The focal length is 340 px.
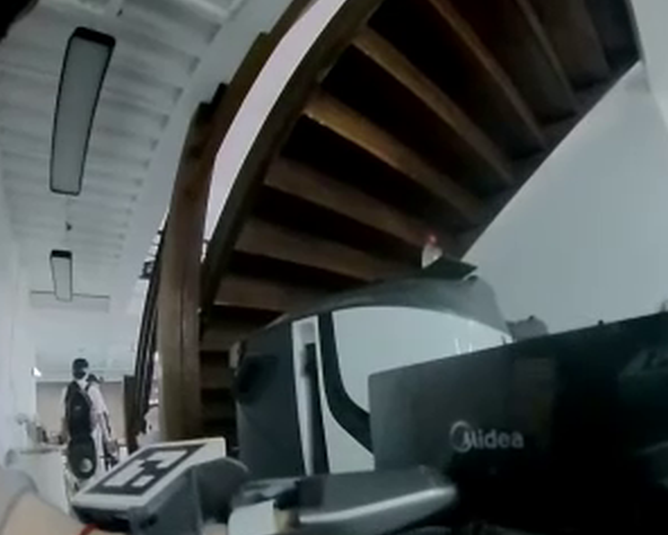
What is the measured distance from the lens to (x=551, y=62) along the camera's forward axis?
1.329 m

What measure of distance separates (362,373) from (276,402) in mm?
234

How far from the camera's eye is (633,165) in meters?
1.307

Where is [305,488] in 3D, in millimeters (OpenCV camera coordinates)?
(-20, 98, 143)

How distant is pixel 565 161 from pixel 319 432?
1828mm

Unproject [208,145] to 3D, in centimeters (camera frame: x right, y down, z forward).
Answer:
(-59.0, -56.0, 169.1)

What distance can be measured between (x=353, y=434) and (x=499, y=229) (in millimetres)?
1603

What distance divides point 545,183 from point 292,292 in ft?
4.779

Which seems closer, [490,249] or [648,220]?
[648,220]

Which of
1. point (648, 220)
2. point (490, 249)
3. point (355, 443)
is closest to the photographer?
point (355, 443)

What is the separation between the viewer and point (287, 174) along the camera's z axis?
140.8 cm

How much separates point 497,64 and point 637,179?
2.933ft

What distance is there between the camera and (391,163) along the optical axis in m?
1.461

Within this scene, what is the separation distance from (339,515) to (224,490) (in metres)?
0.062

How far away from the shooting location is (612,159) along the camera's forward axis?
1.394 meters

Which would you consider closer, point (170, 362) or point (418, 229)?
point (170, 362)

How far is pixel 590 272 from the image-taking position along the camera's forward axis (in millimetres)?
1363

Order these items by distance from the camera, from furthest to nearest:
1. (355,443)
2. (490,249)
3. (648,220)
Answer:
(490,249), (648,220), (355,443)

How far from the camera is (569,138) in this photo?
5.217 ft

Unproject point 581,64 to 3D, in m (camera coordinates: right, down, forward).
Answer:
(1.127, -1.158, 1.410)

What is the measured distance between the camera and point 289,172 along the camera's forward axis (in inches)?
55.81

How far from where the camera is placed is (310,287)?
1.860 m

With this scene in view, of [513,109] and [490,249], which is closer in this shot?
[513,109]
